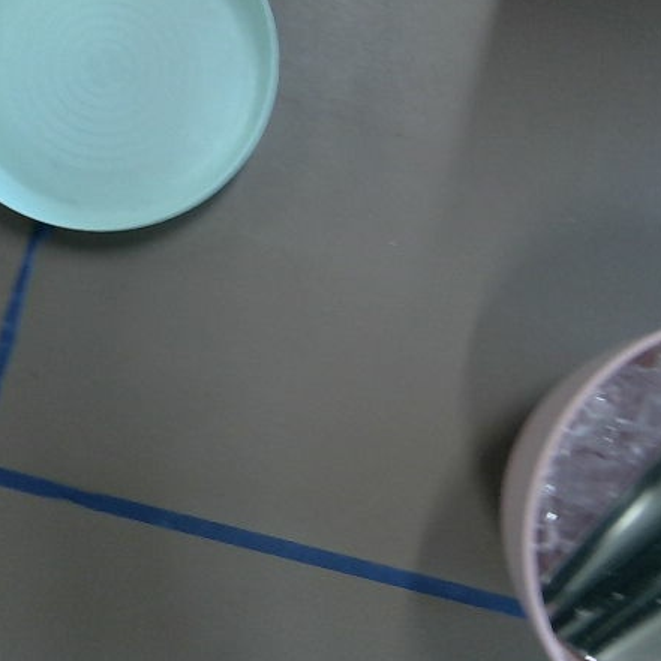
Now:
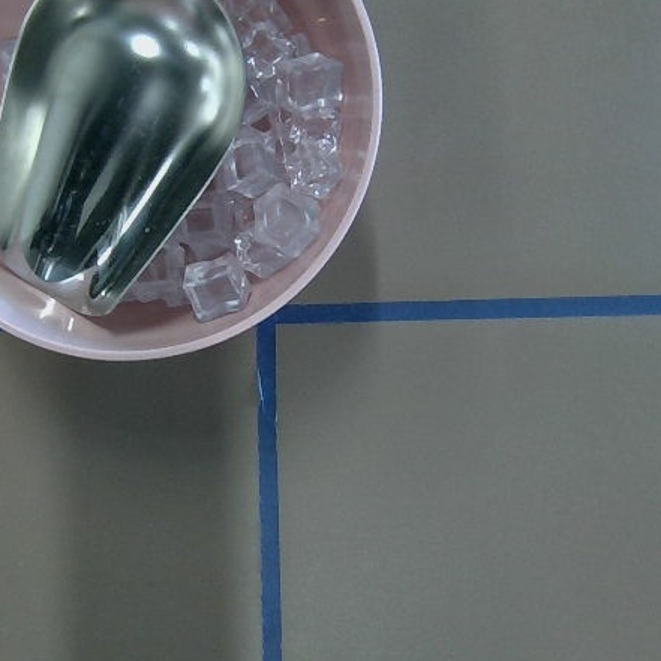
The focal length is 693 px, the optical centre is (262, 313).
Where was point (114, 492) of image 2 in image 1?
out of view
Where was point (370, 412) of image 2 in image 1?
out of view
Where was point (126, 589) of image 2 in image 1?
out of view
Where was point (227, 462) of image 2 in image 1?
out of view
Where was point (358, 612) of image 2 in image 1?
out of view
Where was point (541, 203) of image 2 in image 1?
out of view
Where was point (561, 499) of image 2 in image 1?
out of view
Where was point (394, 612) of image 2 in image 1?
out of view
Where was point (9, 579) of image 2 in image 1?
out of view
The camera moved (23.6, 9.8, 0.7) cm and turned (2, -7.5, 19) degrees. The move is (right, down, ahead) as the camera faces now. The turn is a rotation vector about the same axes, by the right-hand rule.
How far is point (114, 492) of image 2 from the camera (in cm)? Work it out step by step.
Match in image 1: out of view, so can't triangulate
Depth: about 36.8 cm
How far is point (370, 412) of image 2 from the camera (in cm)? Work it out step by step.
Match in image 1: out of view, so can't triangulate
Depth: about 35.9 cm
